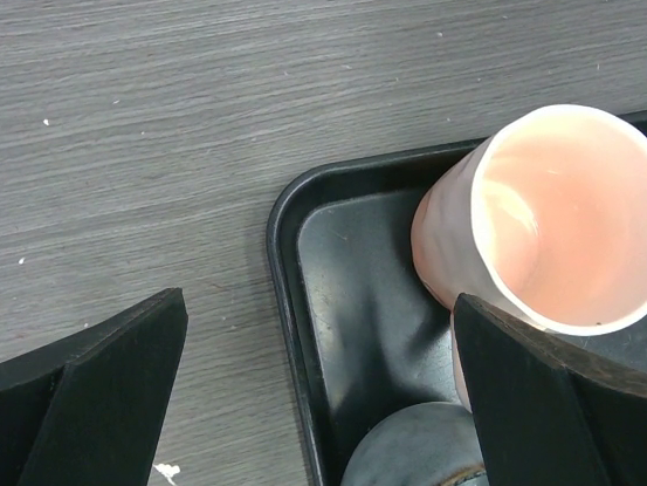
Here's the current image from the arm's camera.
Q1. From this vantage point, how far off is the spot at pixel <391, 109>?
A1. Roughly 26.2 cm from the viewpoint.

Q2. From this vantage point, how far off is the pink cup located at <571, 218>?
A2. Roughly 22.3 cm from the viewpoint.

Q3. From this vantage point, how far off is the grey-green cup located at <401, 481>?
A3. Roughly 16.1 cm from the viewpoint.

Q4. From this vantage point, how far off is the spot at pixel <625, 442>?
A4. Roughly 6.5 cm from the viewpoint.

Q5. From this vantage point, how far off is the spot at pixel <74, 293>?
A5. Roughly 22.8 cm from the viewpoint.

